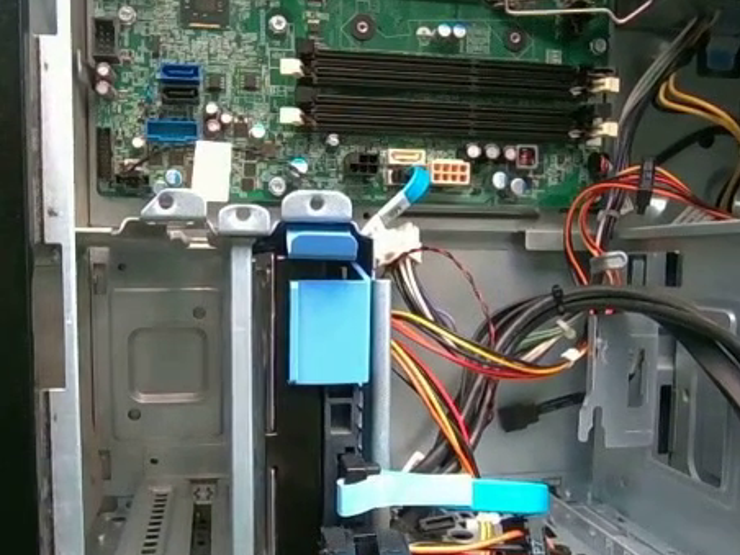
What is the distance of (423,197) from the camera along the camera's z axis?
316mm

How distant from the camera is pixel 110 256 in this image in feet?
0.960

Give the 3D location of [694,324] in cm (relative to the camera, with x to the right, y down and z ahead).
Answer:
(12.2, 1.8, 25.1)

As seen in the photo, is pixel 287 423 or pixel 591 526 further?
pixel 591 526

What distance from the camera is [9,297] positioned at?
0.128 m

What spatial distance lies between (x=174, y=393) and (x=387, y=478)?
173mm

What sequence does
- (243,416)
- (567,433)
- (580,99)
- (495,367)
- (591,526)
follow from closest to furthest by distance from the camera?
(243,416) < (495,367) < (591,526) < (580,99) < (567,433)

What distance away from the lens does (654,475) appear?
0.973 feet

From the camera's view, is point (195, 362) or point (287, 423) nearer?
point (287, 423)

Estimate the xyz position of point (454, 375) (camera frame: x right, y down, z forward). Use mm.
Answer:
(41, 48, 320)

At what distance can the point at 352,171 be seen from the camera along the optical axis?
0.982ft

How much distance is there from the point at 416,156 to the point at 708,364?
0.148 m

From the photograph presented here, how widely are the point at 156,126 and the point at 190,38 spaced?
0.139 feet

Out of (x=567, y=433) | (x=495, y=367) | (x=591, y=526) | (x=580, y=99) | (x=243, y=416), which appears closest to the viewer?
(x=243, y=416)

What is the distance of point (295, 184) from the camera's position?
298 mm

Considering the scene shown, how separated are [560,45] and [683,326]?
0.501 ft

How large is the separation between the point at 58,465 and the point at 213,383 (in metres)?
0.168

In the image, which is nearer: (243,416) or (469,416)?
(243,416)

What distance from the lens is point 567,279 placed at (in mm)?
346

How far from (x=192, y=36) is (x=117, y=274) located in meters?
0.112

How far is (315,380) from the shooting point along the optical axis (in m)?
0.160

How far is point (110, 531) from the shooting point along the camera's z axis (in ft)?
0.874

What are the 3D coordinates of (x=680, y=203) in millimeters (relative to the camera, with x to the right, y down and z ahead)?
(143, -34, 310)
